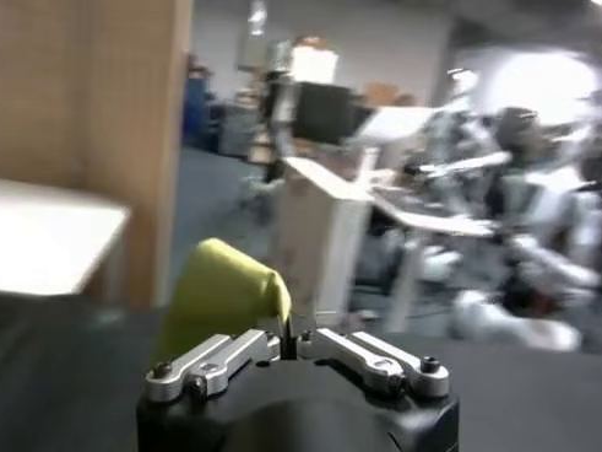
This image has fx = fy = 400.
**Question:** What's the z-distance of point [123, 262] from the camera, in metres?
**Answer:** 1.13 m

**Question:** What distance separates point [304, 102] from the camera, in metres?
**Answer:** 2.28 m

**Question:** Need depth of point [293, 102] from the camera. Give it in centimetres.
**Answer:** 228 cm

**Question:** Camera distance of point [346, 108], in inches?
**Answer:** 88 in

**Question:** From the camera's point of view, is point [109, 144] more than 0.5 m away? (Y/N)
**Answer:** Y

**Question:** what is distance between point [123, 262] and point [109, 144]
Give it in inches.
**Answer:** 13 in

